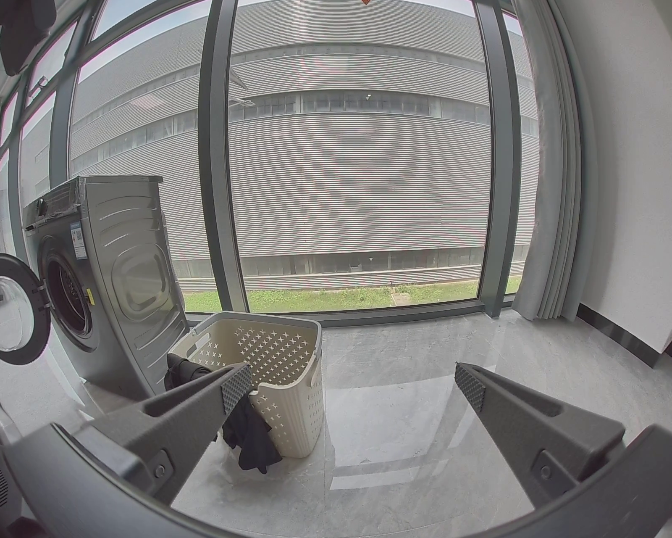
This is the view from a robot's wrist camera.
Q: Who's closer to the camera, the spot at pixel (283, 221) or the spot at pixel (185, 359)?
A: spot at pixel (185, 359)
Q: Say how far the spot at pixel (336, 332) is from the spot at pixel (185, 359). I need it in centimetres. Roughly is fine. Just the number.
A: 81
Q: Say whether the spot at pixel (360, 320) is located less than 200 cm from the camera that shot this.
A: Yes.
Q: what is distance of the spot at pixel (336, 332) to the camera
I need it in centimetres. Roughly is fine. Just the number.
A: 116
